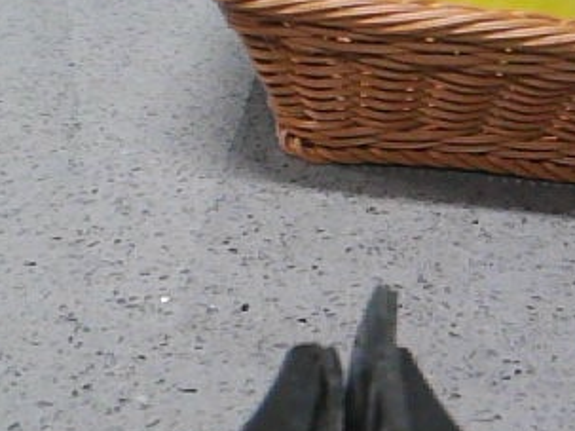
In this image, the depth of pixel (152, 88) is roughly 366 millimeters.
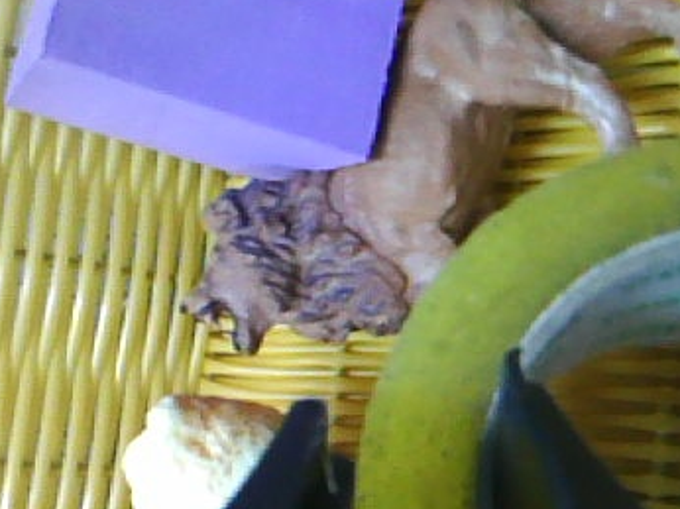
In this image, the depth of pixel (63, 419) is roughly 222 millimeters.
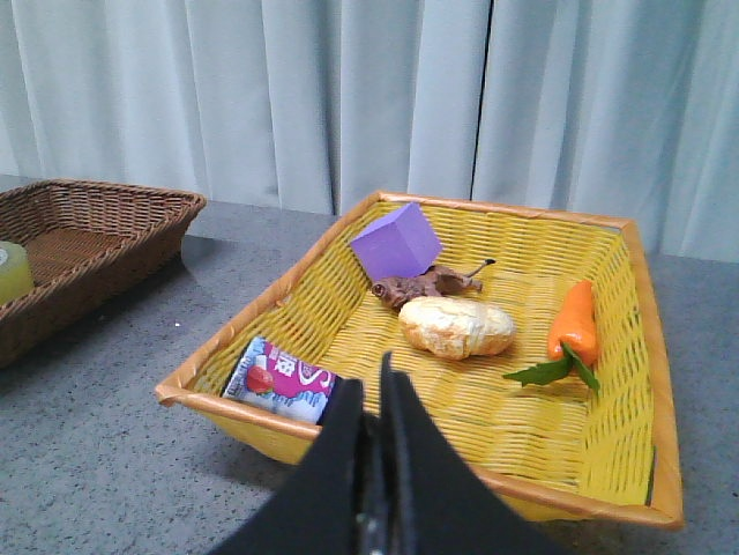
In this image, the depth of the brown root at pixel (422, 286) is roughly 535 millimeters.
